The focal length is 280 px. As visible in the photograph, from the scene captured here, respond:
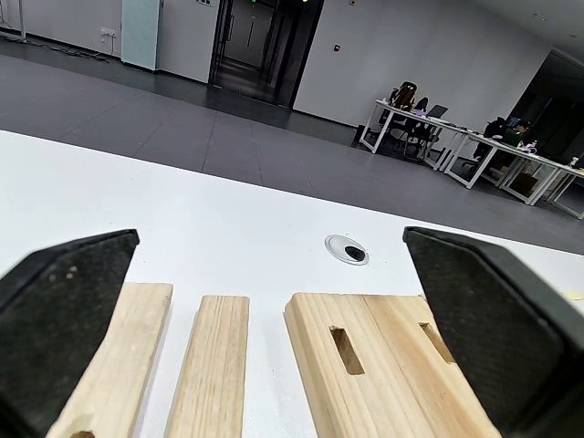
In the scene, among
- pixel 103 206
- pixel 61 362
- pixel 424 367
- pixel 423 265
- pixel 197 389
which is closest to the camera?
pixel 61 362

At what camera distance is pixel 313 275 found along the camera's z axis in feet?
1.017

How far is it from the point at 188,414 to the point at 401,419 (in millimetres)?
124

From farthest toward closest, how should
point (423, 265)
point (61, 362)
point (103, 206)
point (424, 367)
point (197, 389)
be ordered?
point (103, 206) → point (424, 367) → point (197, 389) → point (423, 265) → point (61, 362)

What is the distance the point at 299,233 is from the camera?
374 millimetres

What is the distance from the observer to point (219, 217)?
34.6 centimetres

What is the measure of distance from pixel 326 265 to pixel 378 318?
0.106m

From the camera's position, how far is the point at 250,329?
0.714ft

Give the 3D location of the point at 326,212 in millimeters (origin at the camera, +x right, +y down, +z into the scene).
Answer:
(61, -30, 454)

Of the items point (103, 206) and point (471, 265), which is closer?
point (471, 265)

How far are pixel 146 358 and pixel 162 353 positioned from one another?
0.020 m

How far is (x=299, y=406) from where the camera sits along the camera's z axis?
0.179m

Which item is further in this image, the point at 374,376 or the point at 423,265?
the point at 374,376

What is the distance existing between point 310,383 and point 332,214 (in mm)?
301

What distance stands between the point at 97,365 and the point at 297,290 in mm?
169

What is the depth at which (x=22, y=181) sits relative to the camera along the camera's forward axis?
0.294m

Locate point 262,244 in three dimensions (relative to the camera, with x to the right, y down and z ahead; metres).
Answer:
(-0.033, 0.016, 0.329)

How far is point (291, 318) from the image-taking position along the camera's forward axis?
0.228m

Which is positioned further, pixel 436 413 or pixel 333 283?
pixel 333 283

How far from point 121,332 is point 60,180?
0.792ft

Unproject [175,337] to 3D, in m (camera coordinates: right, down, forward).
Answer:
(-0.080, 0.075, 0.194)

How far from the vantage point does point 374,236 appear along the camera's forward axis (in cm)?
42.9

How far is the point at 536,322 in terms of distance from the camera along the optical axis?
0.156ft
